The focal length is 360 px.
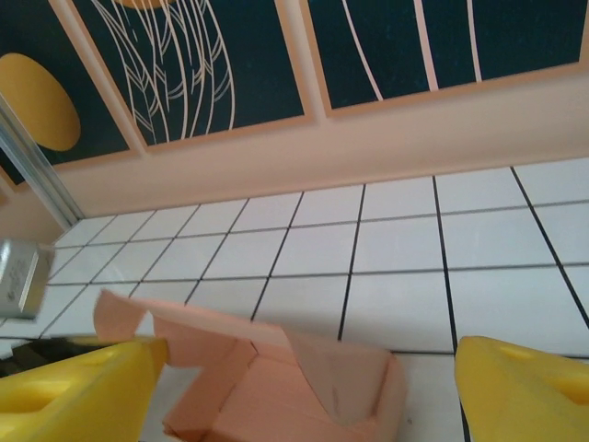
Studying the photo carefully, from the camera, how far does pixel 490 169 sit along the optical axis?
50.0cm

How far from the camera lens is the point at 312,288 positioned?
1.330 ft

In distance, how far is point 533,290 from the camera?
12.75 inches

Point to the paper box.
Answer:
(276, 378)

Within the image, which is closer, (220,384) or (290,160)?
(220,384)

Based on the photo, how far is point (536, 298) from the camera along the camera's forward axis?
31.6 centimetres

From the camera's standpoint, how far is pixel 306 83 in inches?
20.83

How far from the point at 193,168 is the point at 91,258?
0.764ft

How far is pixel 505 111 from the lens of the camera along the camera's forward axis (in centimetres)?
48.3

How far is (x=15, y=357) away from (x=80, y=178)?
0.653 meters

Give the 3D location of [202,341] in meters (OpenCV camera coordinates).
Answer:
(-0.073, 0.092, 0.287)

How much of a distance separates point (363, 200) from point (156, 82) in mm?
383

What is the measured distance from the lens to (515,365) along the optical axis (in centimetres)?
7.2

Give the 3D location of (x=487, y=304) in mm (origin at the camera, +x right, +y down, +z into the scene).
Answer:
(174, 72, 326)

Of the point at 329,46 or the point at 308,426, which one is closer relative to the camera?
the point at 308,426

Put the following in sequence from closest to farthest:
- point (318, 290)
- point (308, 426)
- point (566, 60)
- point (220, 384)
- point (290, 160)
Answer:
1. point (308, 426)
2. point (220, 384)
3. point (318, 290)
4. point (566, 60)
5. point (290, 160)

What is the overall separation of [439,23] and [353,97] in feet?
0.452

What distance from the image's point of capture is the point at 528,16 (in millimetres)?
421
